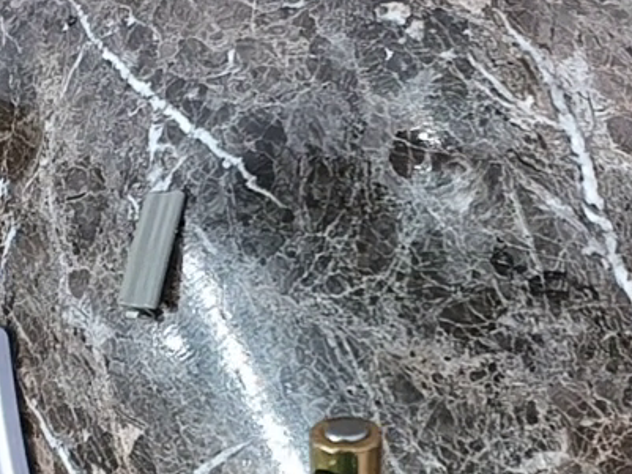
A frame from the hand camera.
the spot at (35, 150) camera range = 0.307 metres
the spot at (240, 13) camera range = 0.262 metres
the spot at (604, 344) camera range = 0.157 metres
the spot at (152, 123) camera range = 0.266 metres
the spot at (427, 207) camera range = 0.195 metres
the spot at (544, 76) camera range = 0.189 metres
